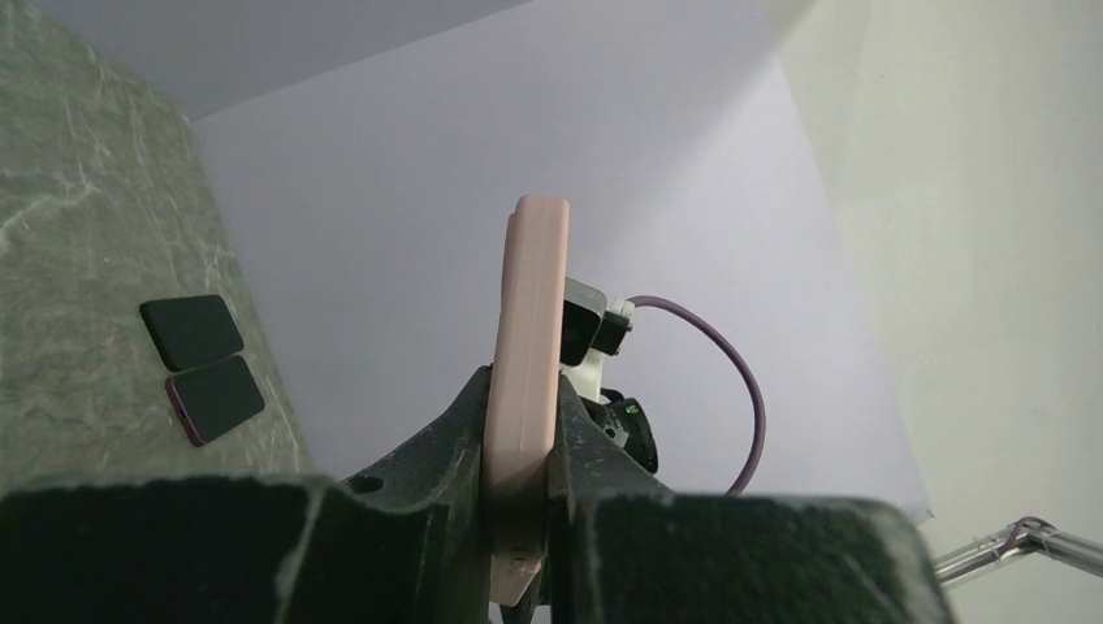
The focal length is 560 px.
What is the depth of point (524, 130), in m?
0.836
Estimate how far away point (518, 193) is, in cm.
82.9
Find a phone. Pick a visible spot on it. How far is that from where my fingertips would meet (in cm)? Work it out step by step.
Where the fingertips would meet: pixel (527, 381), depth ≈ 14.9 cm
Phone: pixel (216, 397), depth ≈ 56.8 cm
Ahead = object depth - fingertip depth = 56.8 - 14.9 = 41.9 cm
Right of the fingertips ≈ -33.4 cm
Down from the fingertips ≈ 6.6 cm
Total distance = sqrt(ahead^2 + right^2 + down^2) = sqrt(41.9^2 + (-33.4)^2 + 6.6^2) = 54.0 cm
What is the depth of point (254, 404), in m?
0.634
